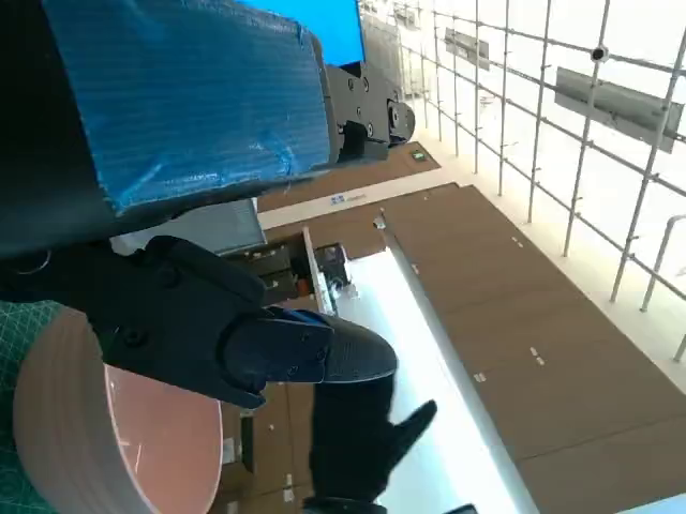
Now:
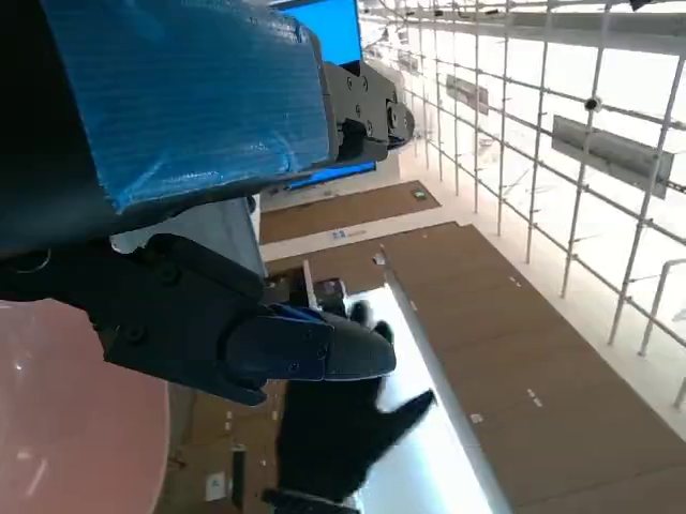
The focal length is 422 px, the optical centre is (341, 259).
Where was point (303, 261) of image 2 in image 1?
[303, 228]
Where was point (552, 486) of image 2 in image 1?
[554, 440]
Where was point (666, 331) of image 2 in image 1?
[668, 286]
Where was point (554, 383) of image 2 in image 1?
[556, 342]
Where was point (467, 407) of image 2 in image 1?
[470, 367]
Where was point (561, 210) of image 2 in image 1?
[564, 168]
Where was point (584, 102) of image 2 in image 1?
[590, 52]
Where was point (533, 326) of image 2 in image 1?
[535, 285]
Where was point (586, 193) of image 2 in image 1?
[591, 149]
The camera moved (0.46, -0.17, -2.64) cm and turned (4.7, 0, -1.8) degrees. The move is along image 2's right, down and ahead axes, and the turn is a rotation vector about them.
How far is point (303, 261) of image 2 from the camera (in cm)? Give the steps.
In image 1: (303, 228)
Lens distortion: small
Corrected for the turn = (303, 228) rotated by (-4.7, 0, 1.8) degrees = (304, 261)
Disparity in x = 304 − 303 = 1 px, too small to triangulate
Estimated depth ≈ 410.3 cm
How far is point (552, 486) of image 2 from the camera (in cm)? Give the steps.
In image 1: (554, 440)
Lens distortion: small
Corrected for the turn = (554, 440) rotated by (-4.7, 0, 1.8) degrees = (556, 490)
Disparity in x = 556 − 552 = 4 px, too small to triangulate
Estimated depth ≈ 197.6 cm
